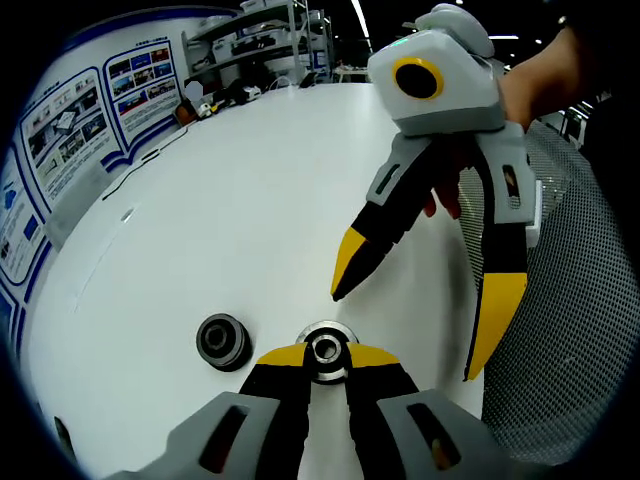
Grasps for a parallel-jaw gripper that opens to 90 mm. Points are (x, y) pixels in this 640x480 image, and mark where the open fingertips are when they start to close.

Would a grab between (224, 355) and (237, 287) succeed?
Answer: No

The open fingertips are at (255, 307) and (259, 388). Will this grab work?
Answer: No

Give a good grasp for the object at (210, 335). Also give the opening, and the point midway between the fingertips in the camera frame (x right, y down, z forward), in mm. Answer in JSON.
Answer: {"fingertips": [[209, 379], [244, 310]], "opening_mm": 65, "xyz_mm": [-77, 77, 139]}

